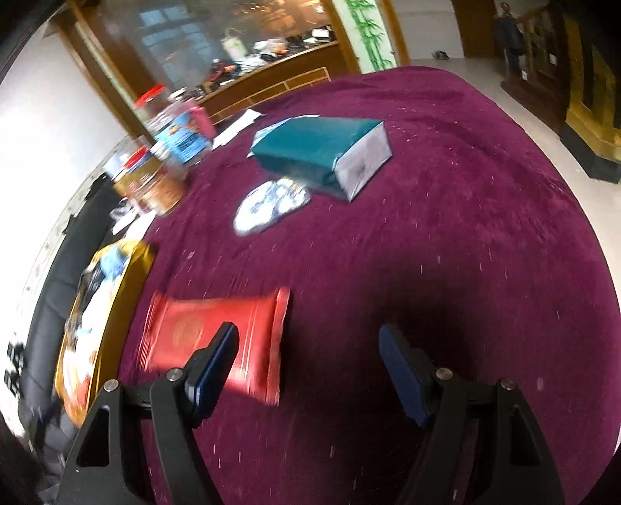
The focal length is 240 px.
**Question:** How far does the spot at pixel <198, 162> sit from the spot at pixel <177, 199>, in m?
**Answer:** 0.147 meters or so.

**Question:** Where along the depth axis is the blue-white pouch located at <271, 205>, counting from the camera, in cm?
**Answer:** Estimated at 23.9 centimeters.

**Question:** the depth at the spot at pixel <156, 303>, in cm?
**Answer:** Approximately 22.3 centimeters.

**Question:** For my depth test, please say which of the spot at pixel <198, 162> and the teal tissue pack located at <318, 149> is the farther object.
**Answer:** Looks like the spot at pixel <198, 162>.

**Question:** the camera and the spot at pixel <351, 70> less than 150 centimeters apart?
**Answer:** Yes

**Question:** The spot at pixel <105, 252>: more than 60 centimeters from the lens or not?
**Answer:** No

